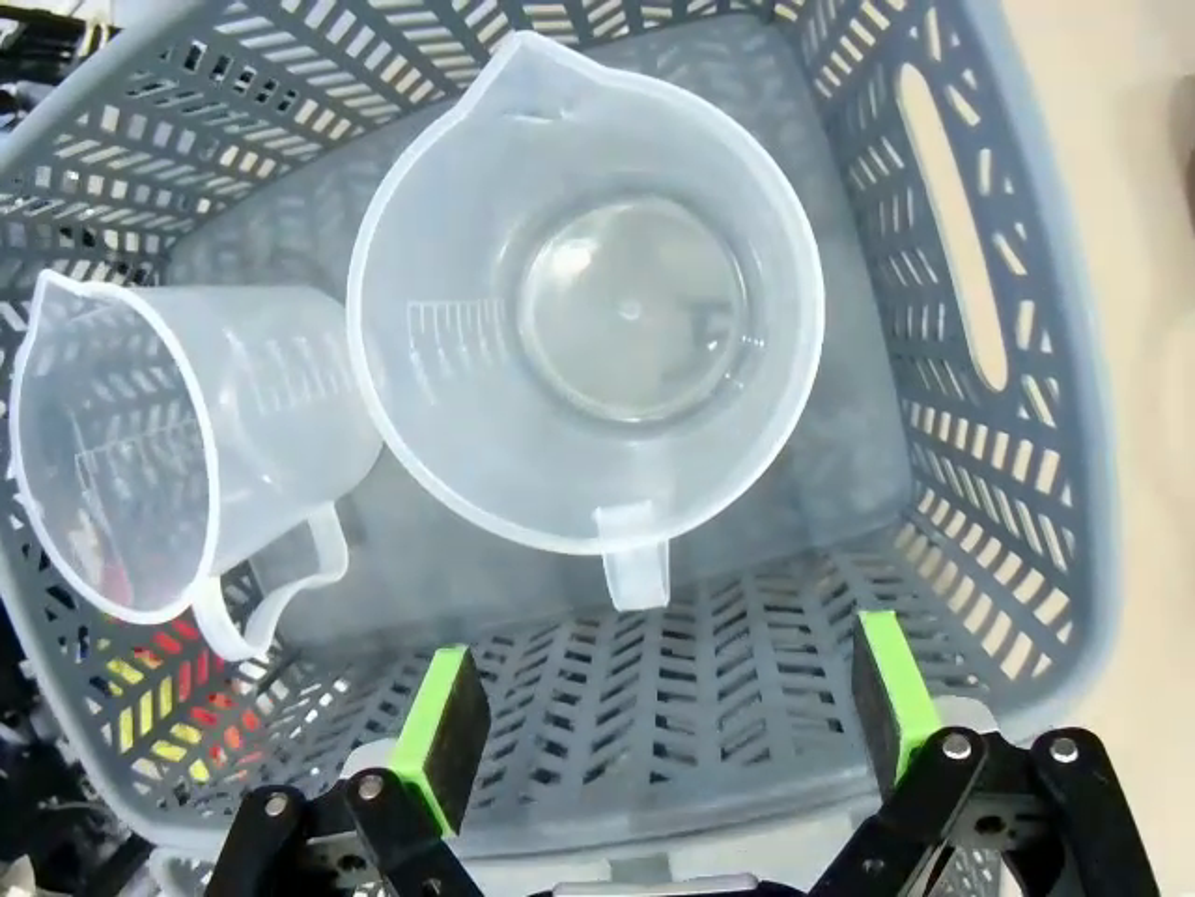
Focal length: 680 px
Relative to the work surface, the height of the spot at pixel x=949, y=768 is 16.3 centimetres.
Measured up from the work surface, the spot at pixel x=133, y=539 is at 8.4 centimetres.
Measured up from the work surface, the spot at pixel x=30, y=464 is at 10.4 centimetres.
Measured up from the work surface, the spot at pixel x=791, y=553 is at 0.0 centimetres.
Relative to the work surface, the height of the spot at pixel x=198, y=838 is 11.6 centimetres.
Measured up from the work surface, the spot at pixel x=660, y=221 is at 0.0 centimetres.
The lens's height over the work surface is 24.0 centimetres.
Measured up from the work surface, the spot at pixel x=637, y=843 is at 12.3 centimetres.
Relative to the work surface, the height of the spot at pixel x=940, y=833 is 17.5 centimetres.
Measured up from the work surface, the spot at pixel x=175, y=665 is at 5.8 centimetres.
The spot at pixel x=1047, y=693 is 12.1 centimetres above the work surface.
